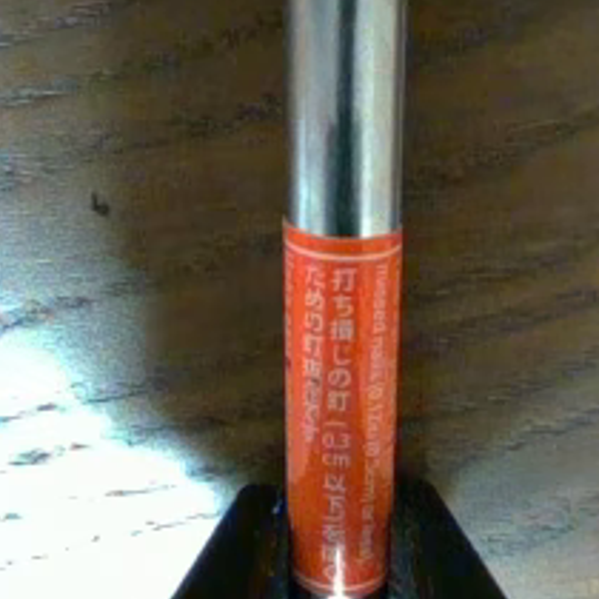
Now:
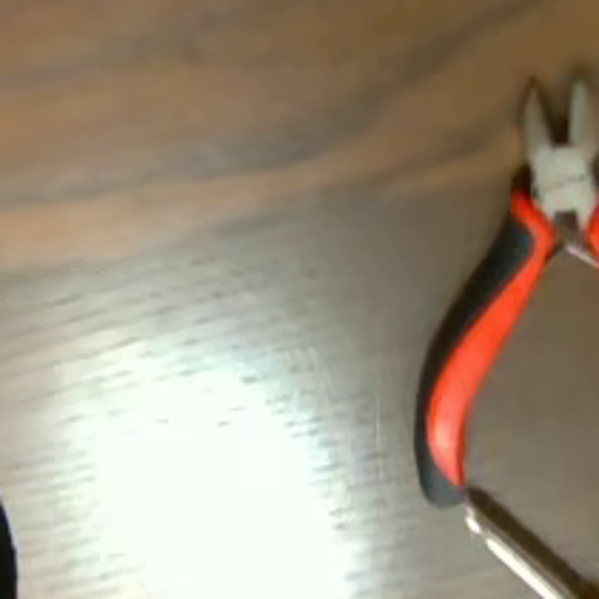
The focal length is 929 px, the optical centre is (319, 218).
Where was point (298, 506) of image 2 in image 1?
out of view
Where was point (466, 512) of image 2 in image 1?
out of view
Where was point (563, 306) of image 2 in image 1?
out of view
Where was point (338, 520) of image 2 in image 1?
out of view
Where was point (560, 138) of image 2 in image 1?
out of view
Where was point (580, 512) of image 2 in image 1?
out of view
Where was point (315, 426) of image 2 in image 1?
out of view
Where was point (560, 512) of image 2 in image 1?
out of view
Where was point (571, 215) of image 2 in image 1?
out of view
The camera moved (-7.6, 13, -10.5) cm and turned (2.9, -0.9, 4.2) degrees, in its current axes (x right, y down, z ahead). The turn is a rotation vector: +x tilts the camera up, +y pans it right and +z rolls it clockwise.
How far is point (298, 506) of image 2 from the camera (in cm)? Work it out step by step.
In image 1: out of view, so can't triangulate
Depth by eye ~ 24.8 cm
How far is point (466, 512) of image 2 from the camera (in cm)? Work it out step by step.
In image 1: out of view, so can't triangulate
Depth by eye ~ 24.8 cm
